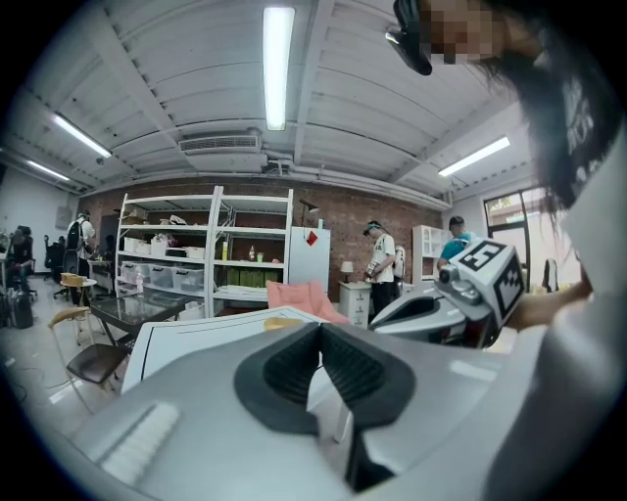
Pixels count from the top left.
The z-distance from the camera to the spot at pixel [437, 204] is 9.7 feet.
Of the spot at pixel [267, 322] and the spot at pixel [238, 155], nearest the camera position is the spot at pixel [267, 322].
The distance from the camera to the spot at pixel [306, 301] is 5.3 feet.
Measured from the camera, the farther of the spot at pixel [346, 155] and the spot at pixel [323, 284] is the spot at pixel [346, 155].
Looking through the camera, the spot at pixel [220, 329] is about 1.8 feet away.
